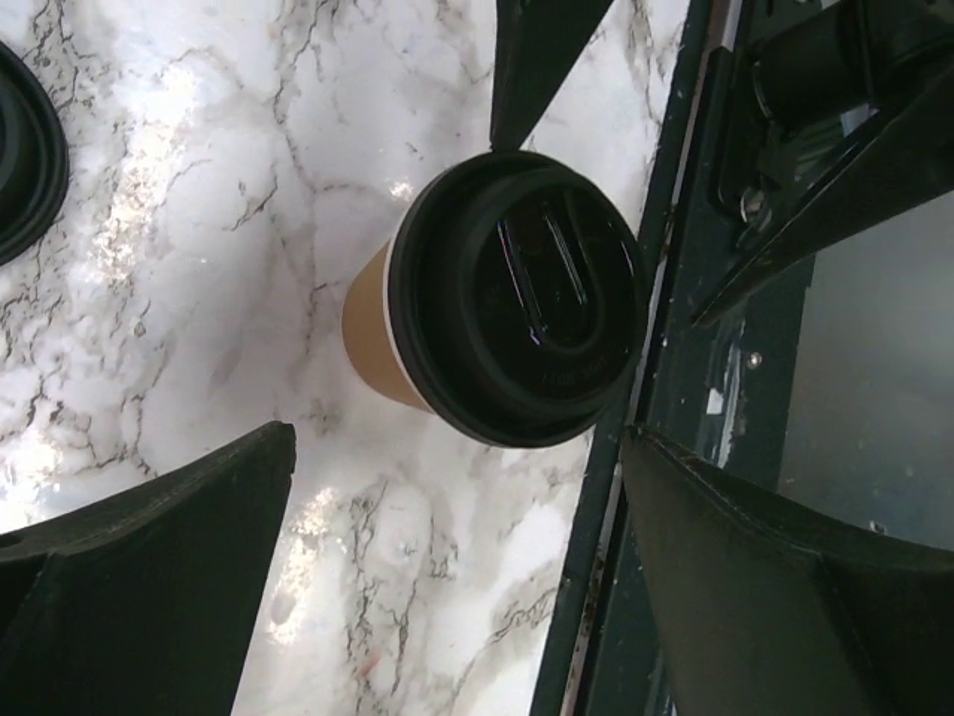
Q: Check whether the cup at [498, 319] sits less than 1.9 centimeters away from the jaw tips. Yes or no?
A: No.
